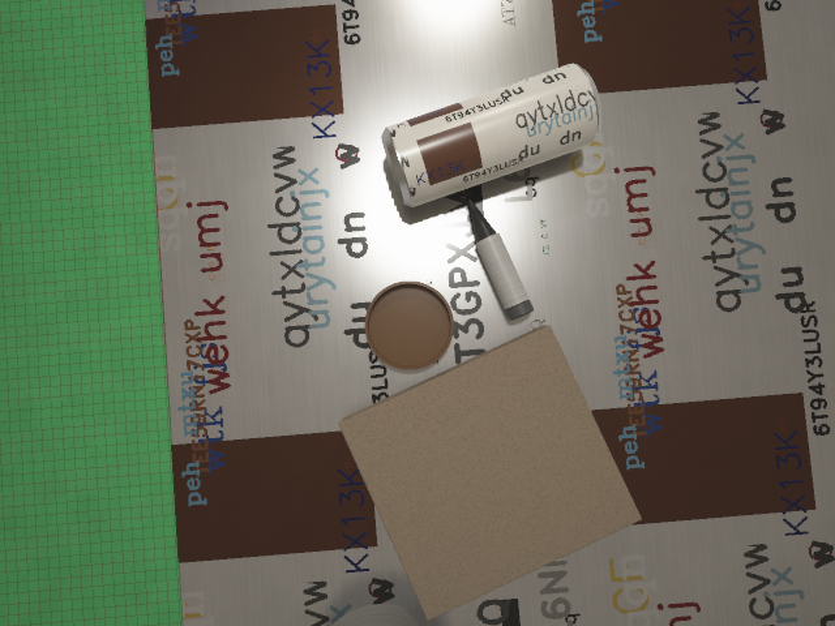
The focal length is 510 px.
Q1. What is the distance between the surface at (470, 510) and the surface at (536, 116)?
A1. about 9.8 inches

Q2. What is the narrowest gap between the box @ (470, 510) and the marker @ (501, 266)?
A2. about 0.5 inches

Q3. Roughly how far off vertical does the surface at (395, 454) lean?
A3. about 90 deg

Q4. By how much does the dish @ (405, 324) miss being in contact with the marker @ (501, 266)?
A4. about 1.3 inches

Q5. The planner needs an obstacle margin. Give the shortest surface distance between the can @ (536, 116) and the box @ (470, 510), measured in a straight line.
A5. about 4.1 inches

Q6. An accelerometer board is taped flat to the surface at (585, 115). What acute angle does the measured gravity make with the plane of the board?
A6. about 58 deg

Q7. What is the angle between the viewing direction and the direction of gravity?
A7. about 2 deg

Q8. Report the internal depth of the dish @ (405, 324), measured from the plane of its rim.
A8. about 0.3 inches

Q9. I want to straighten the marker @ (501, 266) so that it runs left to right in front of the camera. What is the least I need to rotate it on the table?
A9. about 66 deg

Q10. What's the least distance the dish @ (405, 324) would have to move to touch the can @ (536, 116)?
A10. about 1.9 inches

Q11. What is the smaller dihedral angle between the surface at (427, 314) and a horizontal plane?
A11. about 0 deg

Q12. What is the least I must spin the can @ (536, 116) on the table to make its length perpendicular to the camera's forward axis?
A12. about 19 deg

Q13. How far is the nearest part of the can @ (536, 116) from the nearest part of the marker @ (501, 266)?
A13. about 0.3 inches

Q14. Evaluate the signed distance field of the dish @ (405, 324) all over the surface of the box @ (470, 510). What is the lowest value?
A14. about 0.3 inches

